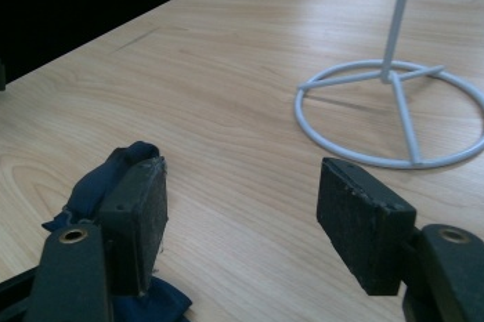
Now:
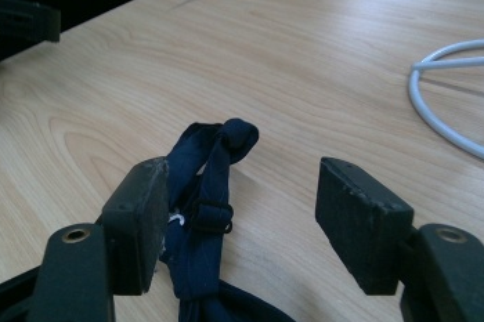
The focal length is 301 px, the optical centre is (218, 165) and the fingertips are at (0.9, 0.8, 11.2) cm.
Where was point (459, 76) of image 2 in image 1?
[335, 92]
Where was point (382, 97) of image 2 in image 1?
[274, 113]
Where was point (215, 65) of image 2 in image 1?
[144, 98]
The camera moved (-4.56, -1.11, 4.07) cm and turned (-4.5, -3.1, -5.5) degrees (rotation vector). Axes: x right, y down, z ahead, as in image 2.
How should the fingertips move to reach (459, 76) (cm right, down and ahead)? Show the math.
Same point in image 1: (335, 92)
Lens distortion: small
With the camera's turn undone = (335, 92) rotated by (4.5, 3.1, 5.5) degrees = (365, 77)
Disparity in x = 365 - 459 = -94 px
Pixels from centre = 365 - 218 = 147 px
Depth = (focal length * move right - pixels from centre * move ahead) / disparity = (301 * (-4.56) - 147 * 4.07) / (-94) = (-1372.56 - 598.29) / (-94) = -1970.85 / (-94) = 21.0 cm
Right of the camera: about 17.0 cm
Down from the camera: about -6.2 cm
Offset = (right, down, depth) - fingertips = (17.0, -6.2, 21.0) - (0.9, 0.8, 11.2) = (16.1, -7.0, 9.8) cm
Between the fingers? no
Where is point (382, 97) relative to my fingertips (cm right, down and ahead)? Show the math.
Same point in image 1: (274, 113)
Lens distortion: small
With the camera's turn undone = (274, 113) rotated by (4.5, 3.1, 5.5) degrees = (298, 94)
Disparity in x = 298 - 382 = -84 px
Pixels from centre = 298 - 218 = 80 px
Depth = (focal length * move right - pixels from centre * move ahead) / disparity = (301 * (-4.56) - 80 * 4.07) / (-84) = (-1372.56 - 325.6) / (-84) = -1698.16 / (-84) = 20.2 cm
Right of the camera = (x - centre x) * depth / focal length = (382 - 218) * 20.2 / 301 = 11.0 cm
Down from the camera = (y - centre y) * depth / focal length = (97 - 165) * 20.2 / 301 = -4.6 cm
Offset = (right, down, depth) - fingertips = (11.0, -4.6, 20.2) - (0.9, 0.8, 11.2) = (10.1, -5.4, 9.0) cm
Between the fingers? no
